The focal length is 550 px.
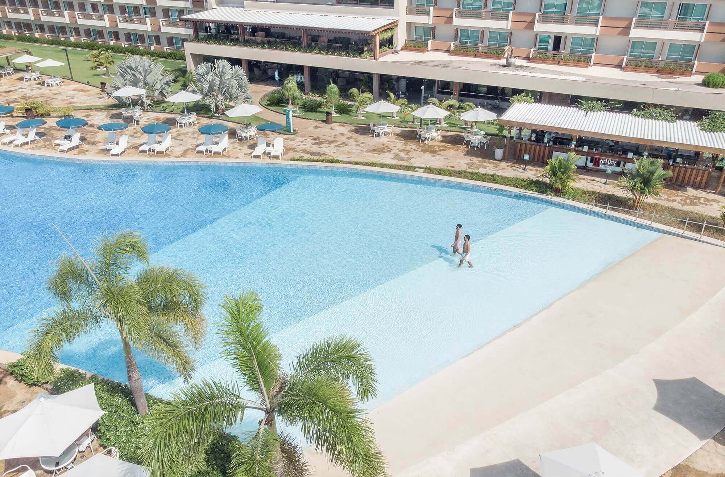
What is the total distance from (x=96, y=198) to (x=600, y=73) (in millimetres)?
28806

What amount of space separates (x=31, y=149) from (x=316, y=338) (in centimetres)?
2195

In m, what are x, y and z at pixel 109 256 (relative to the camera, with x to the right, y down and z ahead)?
(-5.26, 0.38, 11.36)

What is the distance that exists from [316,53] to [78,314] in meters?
29.0

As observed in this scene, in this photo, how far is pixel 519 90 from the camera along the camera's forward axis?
121 ft

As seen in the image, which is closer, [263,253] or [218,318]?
[218,318]

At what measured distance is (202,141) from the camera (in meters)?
29.6

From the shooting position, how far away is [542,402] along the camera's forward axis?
513 inches

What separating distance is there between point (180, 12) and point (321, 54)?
19283 millimetres

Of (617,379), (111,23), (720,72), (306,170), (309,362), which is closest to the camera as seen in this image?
(309,362)

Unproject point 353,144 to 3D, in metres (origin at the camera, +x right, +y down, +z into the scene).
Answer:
(-0.46, -5.04, 29.27)

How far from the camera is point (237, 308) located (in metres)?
9.45

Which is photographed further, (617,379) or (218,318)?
(218,318)

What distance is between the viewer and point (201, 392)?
914cm

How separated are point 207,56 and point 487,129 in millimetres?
23088

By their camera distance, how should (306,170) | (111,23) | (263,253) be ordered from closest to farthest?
(263,253) → (306,170) → (111,23)

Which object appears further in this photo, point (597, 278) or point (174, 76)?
point (174, 76)

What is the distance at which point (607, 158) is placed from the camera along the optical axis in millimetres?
25656

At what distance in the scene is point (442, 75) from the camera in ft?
109

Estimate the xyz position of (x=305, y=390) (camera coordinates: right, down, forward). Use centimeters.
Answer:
(-96, 255, 916)

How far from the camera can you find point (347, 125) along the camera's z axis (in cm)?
3247

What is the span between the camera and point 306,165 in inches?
1048

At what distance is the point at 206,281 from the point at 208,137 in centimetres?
1226
